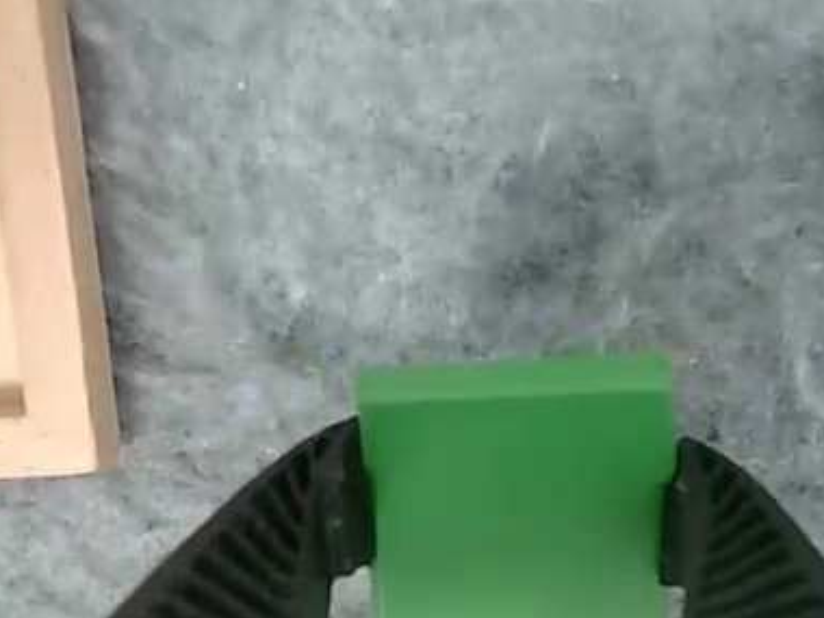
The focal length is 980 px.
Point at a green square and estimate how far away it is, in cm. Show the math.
Pixel: (521, 475)
Endpoints: (376, 513), (660, 501)
Apparent size = √((660 - 376)² + (513 - 501)²) = 284 px
Real size ≈ 3.6 cm
Distance from the camera = focal length · real size / apparent size = 980 · 3.6 / 284 = 12.4 cm
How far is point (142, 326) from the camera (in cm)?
15.7
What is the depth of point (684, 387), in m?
0.159
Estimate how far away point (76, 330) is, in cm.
14.8
